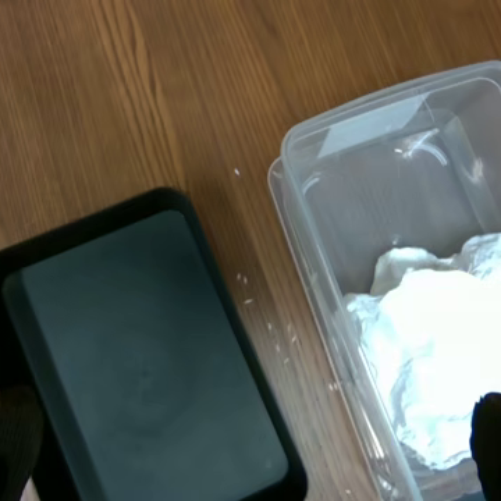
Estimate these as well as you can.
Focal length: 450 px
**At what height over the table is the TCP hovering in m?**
0.300 m

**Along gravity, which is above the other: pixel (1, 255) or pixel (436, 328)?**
Pixel (436, 328)

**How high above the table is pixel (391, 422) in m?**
0.042 m

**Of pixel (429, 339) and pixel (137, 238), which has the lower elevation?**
Pixel (137, 238)

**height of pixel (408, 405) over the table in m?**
0.052 m

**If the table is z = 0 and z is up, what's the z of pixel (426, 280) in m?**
0.065 m

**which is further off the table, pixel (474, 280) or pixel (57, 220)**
Pixel (474, 280)

